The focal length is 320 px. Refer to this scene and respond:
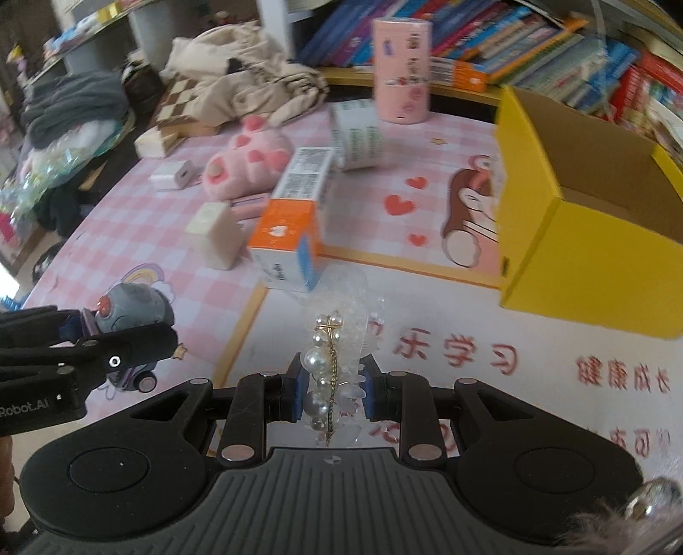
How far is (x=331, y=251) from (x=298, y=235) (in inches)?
2.50

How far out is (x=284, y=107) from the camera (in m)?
0.450

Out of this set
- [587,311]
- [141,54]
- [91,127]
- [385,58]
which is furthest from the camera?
[141,54]

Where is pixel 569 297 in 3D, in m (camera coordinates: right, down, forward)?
(0.188, 0.010, 0.200)

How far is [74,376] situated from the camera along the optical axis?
8.4 cm

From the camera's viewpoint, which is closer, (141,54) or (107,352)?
(107,352)

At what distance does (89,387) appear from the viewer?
9.3 centimetres

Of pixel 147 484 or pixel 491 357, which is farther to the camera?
pixel 491 357

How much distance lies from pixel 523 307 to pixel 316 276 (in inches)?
7.07

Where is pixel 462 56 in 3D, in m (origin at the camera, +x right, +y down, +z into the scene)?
(0.233, -0.406, 0.422)

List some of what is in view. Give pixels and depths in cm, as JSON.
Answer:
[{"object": "toy car", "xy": [132, 305], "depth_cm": 13.8}, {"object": "open yellow cardboard box", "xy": [576, 265], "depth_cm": 17.3}]

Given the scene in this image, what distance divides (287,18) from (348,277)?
18.52 inches

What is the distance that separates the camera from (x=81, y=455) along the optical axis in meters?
0.042

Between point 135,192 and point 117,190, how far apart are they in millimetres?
59

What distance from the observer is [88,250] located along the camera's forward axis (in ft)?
1.128

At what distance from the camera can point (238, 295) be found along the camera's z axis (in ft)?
0.898

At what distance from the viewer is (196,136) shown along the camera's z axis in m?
0.480

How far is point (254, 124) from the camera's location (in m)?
0.308
